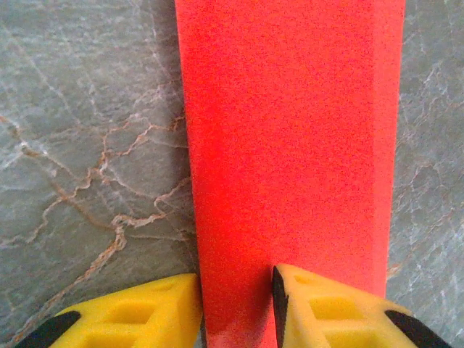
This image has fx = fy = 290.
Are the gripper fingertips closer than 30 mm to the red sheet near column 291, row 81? no
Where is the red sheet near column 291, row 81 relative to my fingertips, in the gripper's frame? 19 mm to the right, 59 mm up and 29 mm forward
